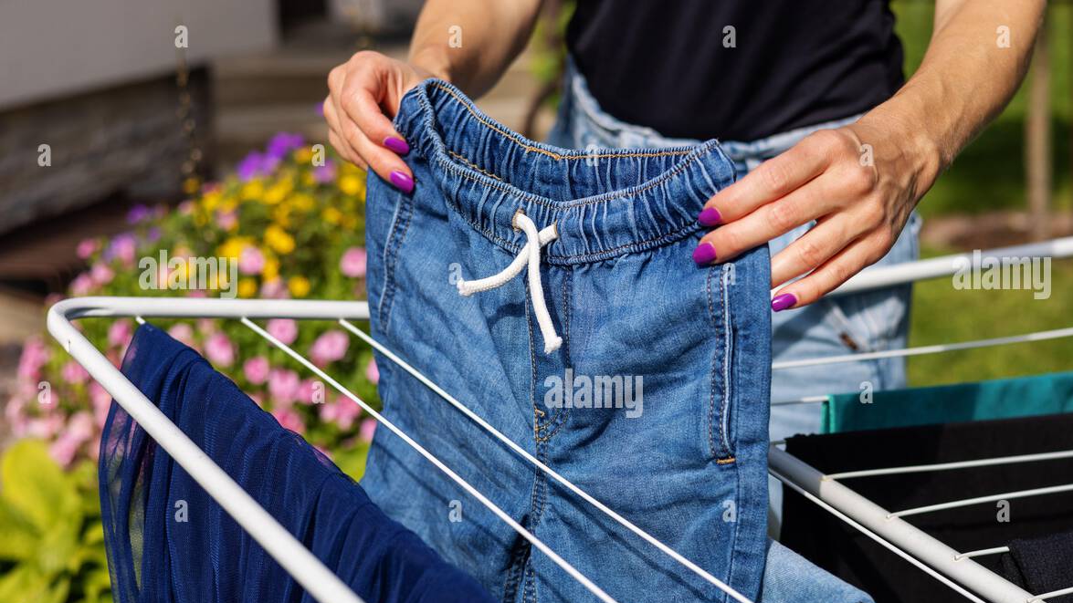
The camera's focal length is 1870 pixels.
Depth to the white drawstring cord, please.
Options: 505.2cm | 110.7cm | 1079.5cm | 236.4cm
110.7cm

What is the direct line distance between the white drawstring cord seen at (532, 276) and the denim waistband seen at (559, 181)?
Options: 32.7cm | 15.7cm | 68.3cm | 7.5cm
7.5cm

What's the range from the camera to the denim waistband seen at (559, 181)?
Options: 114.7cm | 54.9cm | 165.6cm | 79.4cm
114.7cm

